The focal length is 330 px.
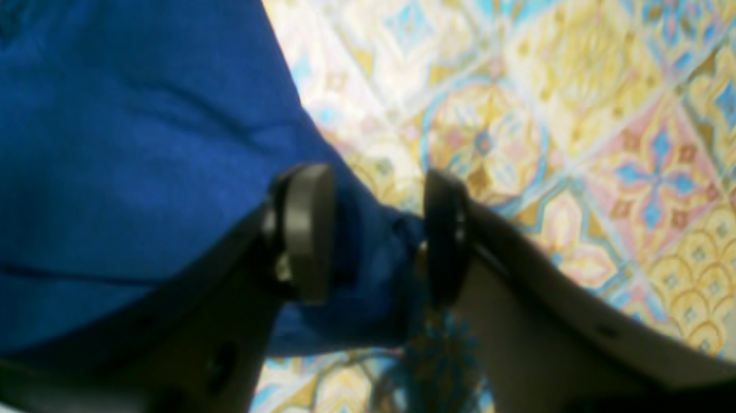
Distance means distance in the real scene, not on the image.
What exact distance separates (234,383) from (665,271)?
276 mm

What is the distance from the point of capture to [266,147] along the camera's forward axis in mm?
200

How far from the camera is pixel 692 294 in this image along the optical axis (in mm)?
221

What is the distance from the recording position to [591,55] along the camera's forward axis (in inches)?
8.67

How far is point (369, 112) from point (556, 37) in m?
0.138

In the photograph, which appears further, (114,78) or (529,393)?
(114,78)

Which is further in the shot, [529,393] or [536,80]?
[536,80]

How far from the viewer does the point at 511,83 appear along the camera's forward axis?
215 millimetres

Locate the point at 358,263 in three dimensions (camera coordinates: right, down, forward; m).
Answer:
(-0.005, 0.030, 0.173)

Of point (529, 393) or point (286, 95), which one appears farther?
point (286, 95)

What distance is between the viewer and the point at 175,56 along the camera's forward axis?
19.7cm

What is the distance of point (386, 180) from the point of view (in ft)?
0.675

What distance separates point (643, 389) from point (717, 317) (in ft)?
0.927

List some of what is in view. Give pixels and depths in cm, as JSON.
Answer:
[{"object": "blue fabric", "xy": [109, 142], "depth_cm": 19.5}]

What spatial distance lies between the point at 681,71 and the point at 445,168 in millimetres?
189

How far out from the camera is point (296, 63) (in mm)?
203

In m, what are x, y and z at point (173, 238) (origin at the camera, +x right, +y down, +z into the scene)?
(-0.117, 0.019, 0.197)

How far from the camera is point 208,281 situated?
2.66 inches
